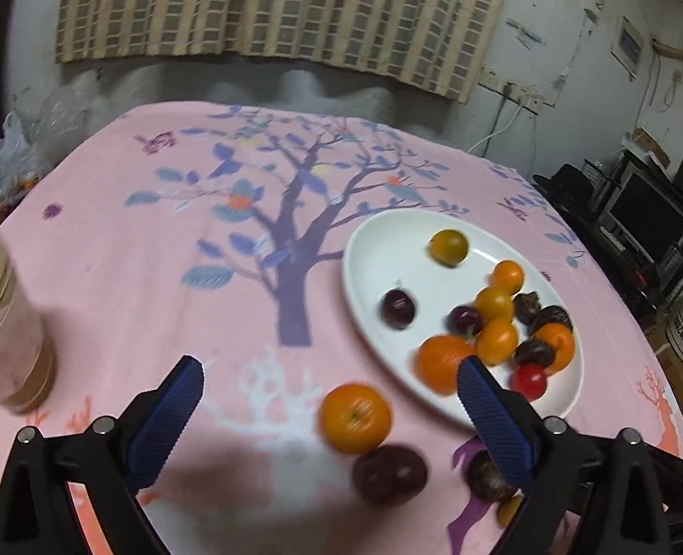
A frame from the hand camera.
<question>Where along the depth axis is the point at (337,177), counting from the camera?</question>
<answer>40.3 centimetres</answer>
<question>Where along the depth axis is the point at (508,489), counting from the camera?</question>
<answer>14.7 centimetres</answer>
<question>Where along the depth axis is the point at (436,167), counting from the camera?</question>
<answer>55.1 centimetres</answer>
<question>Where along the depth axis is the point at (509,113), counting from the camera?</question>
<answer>100.3 centimetres</answer>
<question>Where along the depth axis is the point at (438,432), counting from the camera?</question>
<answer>18.9 centimetres</answer>
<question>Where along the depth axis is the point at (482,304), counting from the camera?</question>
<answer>25.7 centimetres</answer>
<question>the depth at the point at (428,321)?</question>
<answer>25.8 centimetres</answer>
